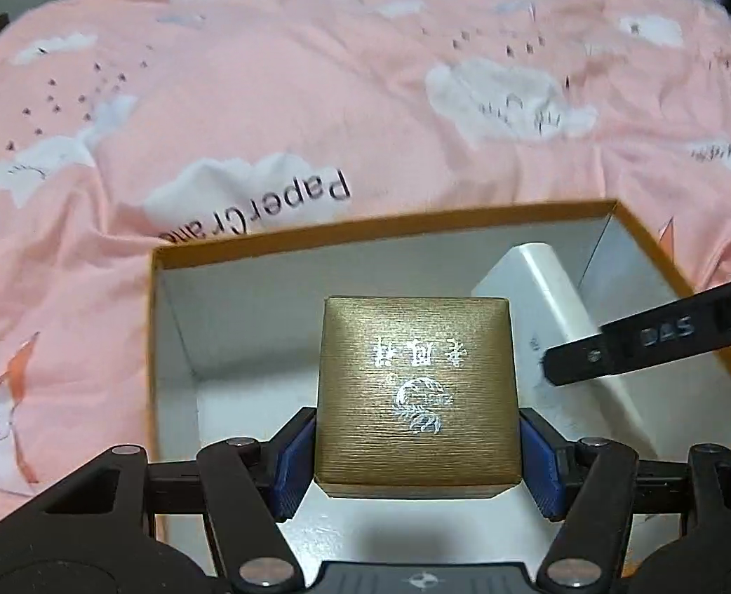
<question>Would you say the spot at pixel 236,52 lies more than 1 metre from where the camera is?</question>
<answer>No.</answer>
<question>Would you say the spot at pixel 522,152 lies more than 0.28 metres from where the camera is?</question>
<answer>Yes.</answer>
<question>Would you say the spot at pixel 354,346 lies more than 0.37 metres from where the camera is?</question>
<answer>No.</answer>
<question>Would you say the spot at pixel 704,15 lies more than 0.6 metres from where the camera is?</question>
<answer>Yes.</answer>
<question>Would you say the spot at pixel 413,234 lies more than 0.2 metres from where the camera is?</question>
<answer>Yes.</answer>
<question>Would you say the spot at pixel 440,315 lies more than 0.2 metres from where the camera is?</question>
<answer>No.</answer>
